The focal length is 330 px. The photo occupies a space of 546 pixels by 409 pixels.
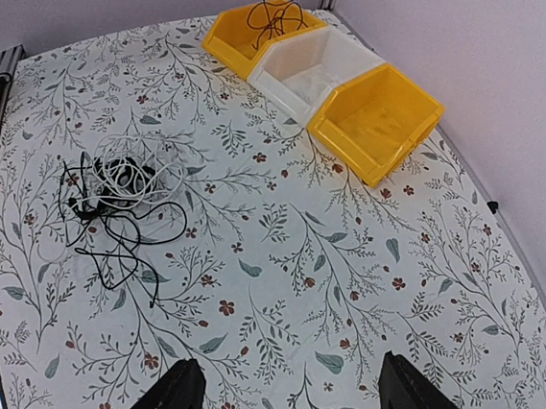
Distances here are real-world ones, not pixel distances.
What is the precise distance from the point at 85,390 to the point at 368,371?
29.3 cm

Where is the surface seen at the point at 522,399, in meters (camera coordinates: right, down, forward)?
(0.331, 0.262, 0.292)

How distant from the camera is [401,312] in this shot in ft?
1.13

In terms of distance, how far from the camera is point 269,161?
1.389 feet

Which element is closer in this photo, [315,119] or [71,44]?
[315,119]

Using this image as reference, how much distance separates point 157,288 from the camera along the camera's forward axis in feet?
1.05

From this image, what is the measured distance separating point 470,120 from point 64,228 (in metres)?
0.63

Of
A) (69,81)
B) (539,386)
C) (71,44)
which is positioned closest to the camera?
(539,386)

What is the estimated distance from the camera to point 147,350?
0.29 metres

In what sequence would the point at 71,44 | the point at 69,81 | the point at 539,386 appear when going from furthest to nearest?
1. the point at 71,44
2. the point at 69,81
3. the point at 539,386

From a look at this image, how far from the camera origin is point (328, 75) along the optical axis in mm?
535

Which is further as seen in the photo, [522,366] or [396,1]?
[396,1]

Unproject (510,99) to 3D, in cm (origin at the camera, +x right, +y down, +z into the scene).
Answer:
(36.2, -16.3, 39.2)

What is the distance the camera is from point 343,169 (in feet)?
1.43

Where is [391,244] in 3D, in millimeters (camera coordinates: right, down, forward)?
(148, 50, 387)

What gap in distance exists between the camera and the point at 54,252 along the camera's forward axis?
319 millimetres

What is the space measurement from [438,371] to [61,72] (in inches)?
28.55

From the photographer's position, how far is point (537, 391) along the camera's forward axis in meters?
0.30

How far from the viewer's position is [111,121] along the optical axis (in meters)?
0.42

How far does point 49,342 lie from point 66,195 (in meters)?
0.18

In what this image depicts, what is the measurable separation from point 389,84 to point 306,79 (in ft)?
0.45

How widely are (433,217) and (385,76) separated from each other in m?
0.23

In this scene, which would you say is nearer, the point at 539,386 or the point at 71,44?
the point at 539,386
